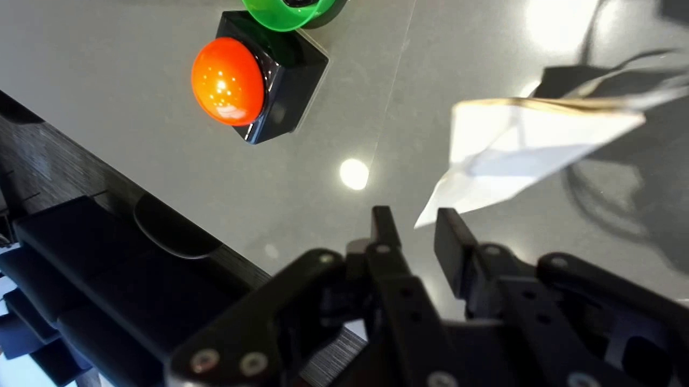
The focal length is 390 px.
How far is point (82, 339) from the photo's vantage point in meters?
2.011

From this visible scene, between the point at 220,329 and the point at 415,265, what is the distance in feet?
1.360

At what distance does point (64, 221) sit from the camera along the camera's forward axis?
2.537m

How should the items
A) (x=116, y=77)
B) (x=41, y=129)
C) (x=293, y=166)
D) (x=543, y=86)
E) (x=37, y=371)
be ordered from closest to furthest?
1. (x=543, y=86)
2. (x=293, y=166)
3. (x=116, y=77)
4. (x=41, y=129)
5. (x=37, y=371)

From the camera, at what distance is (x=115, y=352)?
195.3 centimetres

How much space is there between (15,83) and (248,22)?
853mm

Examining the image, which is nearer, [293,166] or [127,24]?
[293,166]

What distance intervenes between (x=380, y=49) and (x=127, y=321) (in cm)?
210.5

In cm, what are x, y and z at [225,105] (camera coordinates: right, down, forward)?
(-12.0, -8.8, 39.4)

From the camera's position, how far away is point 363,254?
0.131 meters

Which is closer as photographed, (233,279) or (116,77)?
(116,77)

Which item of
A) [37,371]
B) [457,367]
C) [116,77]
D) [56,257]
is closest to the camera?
[457,367]

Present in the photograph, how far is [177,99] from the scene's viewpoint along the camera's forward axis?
61.4 cm

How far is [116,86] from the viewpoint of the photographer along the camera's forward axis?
69.4cm

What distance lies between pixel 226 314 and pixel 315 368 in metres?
2.381

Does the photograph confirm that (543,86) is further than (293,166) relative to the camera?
No

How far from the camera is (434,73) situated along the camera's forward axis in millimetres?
380

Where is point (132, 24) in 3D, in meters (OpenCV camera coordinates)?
(-0.325, -0.259, 0.604)

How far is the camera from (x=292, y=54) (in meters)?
0.405

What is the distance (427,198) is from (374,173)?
6.8cm

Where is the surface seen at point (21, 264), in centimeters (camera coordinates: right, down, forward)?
(-193.4, 42.8, 236.4)

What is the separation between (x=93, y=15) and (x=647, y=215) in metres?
0.801

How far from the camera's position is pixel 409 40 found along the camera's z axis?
0.380m
